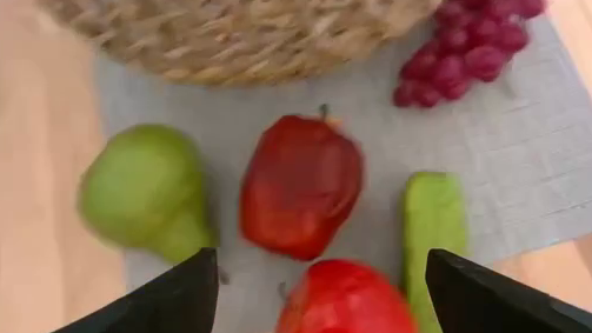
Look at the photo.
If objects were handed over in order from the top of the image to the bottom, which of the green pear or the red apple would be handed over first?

the green pear

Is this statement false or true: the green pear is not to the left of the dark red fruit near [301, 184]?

false

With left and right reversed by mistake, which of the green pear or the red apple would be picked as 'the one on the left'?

the red apple

